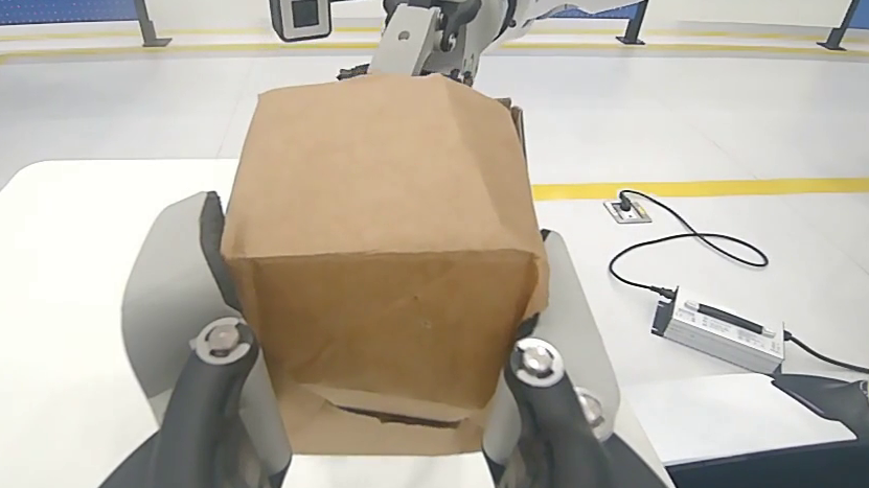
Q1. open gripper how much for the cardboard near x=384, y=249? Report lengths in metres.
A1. 0.062 metres

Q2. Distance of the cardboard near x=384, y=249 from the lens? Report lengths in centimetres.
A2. 9.7 centimetres

